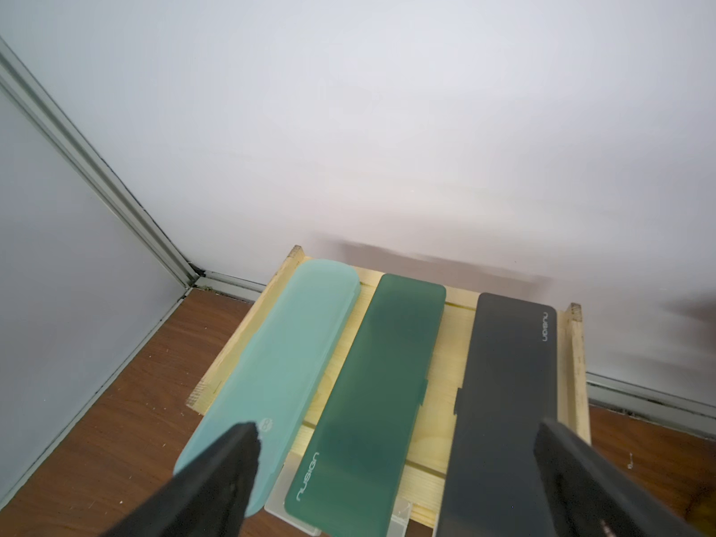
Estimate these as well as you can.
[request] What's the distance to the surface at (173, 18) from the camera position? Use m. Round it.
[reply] About 0.29 m
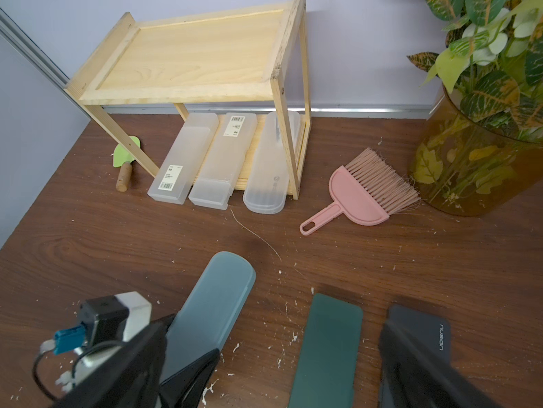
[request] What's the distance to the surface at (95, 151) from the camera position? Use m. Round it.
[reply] About 0.65 m
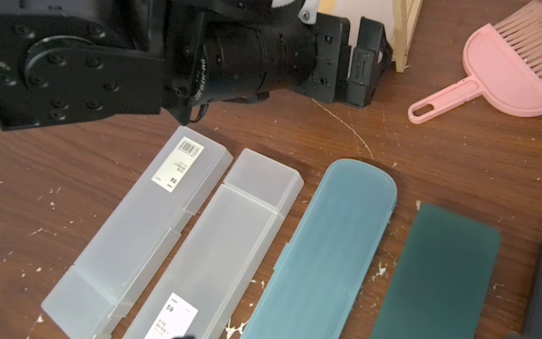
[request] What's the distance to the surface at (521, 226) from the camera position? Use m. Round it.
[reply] About 0.25 m
